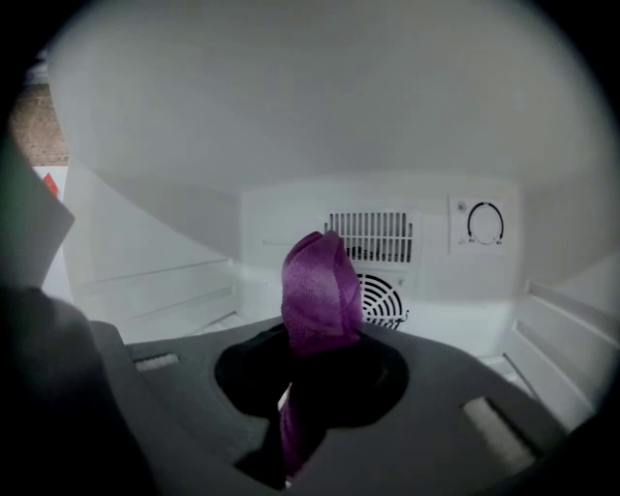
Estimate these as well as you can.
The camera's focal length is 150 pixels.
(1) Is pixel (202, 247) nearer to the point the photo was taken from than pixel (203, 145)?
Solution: nope
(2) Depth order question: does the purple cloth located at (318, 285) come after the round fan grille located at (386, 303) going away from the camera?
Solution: nope
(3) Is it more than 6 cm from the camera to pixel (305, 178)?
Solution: yep
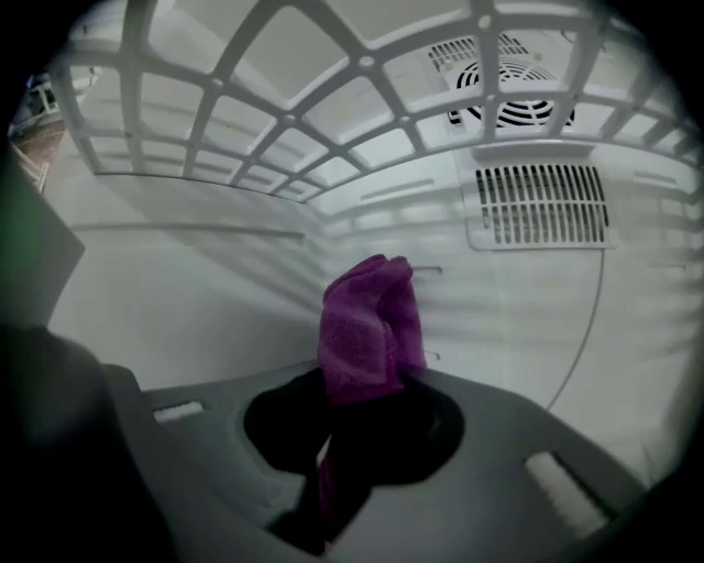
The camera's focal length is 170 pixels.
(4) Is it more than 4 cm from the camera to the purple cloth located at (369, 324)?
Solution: yep
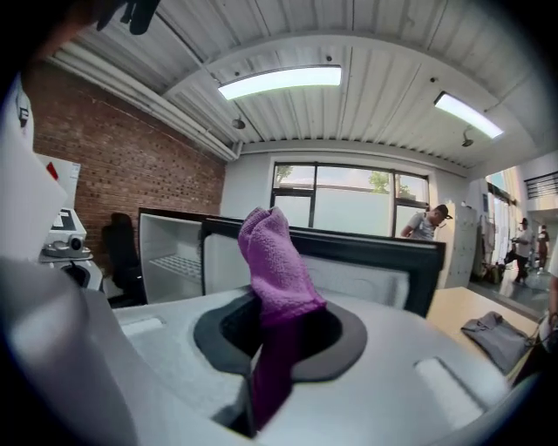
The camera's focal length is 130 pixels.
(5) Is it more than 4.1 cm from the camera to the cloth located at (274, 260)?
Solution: yep
